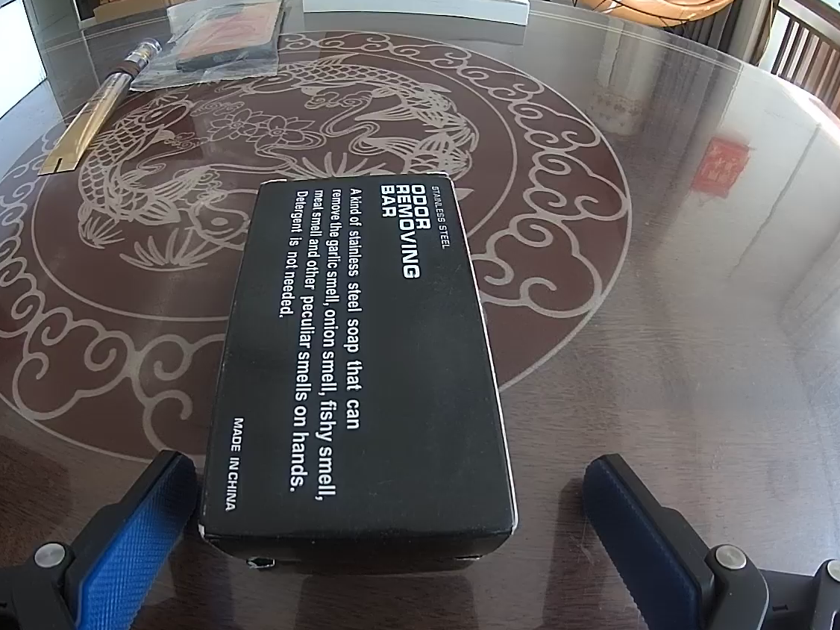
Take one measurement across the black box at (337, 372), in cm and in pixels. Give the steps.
Physical size ≈ 5.9 cm
Edge pixels: (220, 372), (493, 372)
Size in the image = 493 − 220 = 273 px
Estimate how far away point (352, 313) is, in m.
0.104
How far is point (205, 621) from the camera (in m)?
0.090
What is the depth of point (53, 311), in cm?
14.7
